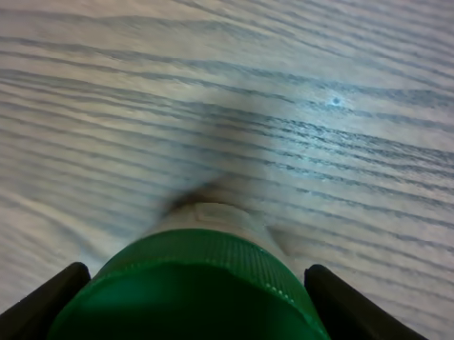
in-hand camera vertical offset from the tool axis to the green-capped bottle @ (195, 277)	up 2.3 cm
